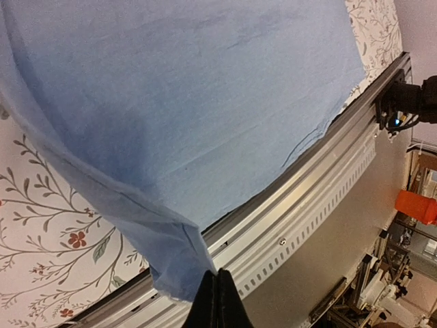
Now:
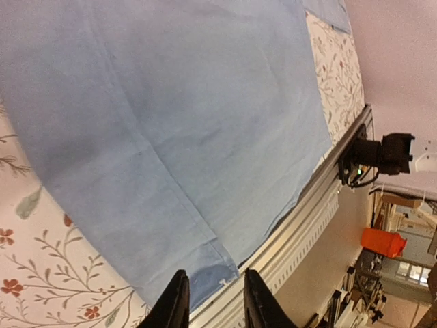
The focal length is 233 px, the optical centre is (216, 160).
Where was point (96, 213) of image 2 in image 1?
[81, 109]
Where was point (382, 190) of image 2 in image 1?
[420, 148]
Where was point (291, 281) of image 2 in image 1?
[321, 232]
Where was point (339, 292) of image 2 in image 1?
[370, 257]
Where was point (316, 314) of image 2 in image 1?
[344, 278]
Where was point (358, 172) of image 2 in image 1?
[397, 121]
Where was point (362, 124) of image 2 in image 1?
[401, 69]
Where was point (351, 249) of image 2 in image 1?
[386, 211]
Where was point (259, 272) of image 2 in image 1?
[284, 214]
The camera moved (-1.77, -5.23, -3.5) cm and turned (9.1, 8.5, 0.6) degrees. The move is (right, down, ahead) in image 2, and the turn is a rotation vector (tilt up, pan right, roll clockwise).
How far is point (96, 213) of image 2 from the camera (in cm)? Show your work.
Match in image 1: (81, 109)
Lens distortion: too large to triangulate
Depth by eye ≈ 15.7 cm
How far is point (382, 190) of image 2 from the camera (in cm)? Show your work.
Match in image 1: (420, 148)
Lens distortion: too large to triangulate
Depth by eye ≈ 66.4 cm
